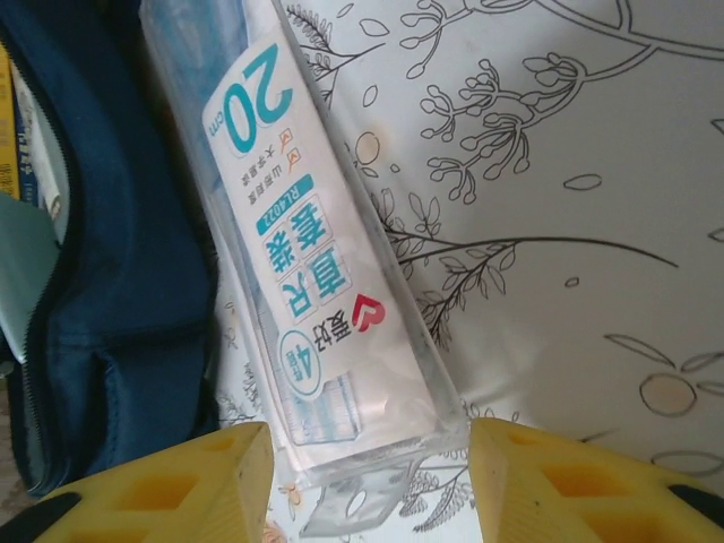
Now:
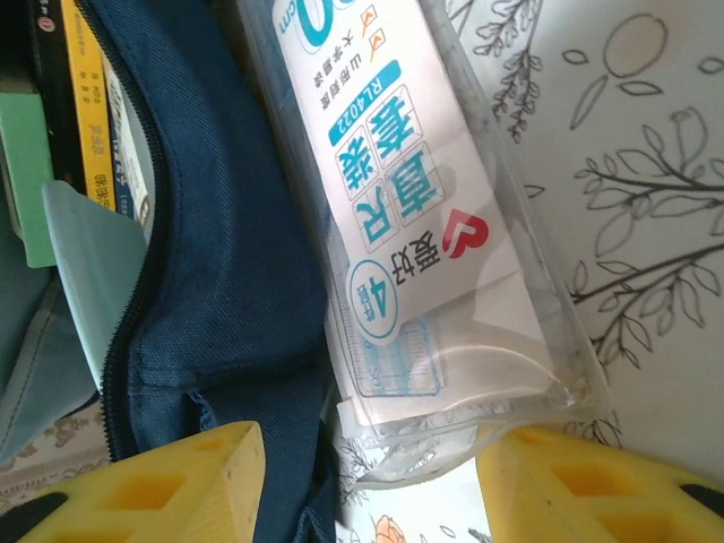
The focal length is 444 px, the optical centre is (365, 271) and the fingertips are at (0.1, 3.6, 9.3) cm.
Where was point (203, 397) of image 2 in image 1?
[108, 354]
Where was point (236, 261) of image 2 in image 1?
[137, 256]
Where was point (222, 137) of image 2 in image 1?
[126, 159]
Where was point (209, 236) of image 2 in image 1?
[116, 236]
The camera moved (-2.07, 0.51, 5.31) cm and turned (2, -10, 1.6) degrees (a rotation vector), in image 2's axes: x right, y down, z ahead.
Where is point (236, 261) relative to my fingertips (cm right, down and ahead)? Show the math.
Same point in image 1: (137, 256)
Lens distortion: small
With the camera's turn undone = (137, 256) rotated by (-2, 10, -1.6) degrees = (228, 277)
Disparity in y = 277 − 261 = 16 px
Pixels from centre = 277 − 271 = 6 px
Depth = (focal length × move down − pixels from centre × move ahead) ÷ disparity = (444 × 0.51 − 6 × 5.31) ÷ 16 = (226.44 − 31.86) ÷ 16 = 194.58 ÷ 16 = 12.2 cm
Right of the camera = (x − centre x) × depth ÷ focal length = (236 − 365) × 12.2 ÷ 444 = -3.5 cm
Down from the camera = (y − centre y) × depth ÷ focal length = (261 − 271) × 12.2 ÷ 444 = -0.3 cm
From the fingertips = (right, down, depth) − fingertips = (-3.5, -0.3, 12.2) − (0.1, 3.6, 9.3) = (-3.6, -3.9, 2.9) cm
If I closed now, would that point be between the fingertips? no
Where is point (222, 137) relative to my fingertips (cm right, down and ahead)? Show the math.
Same point in image 1: (126, 159)
Lens distortion: small
With the camera's turn undone = (126, 159) rotated by (-2, 10, -1.6) degrees = (217, 188)
Disparity in y = 188 − 137 = 51 px
Pixels from centre = 188 − 271 = -83 px
Depth = (focal length × move down − pixels from centre × move ahead) ÷ disparity = (444 × 0.51 − (-83) × 5.31) ÷ 51 = (226.44 − (-440.73)) ÷ 51 = 667.17 ÷ 51 = 13.1 cm
Right of the camera = (x − centre x) × depth ÷ focal length = (222 − 365) × 13.1 ÷ 444 = -4.2 cm
Down from the camera = (y − centre y) × depth ÷ focal length = (137 − 271) × 13.1 ÷ 444 = -4.0 cm
From the fingertips = (right, down, depth) − fingertips = (-4.2, -4.0, 13.1) − (0.1, 3.6, 9.3) = (-4.3, -7.6, 3.8) cm
If I closed now, would that point be between the fingertips? no
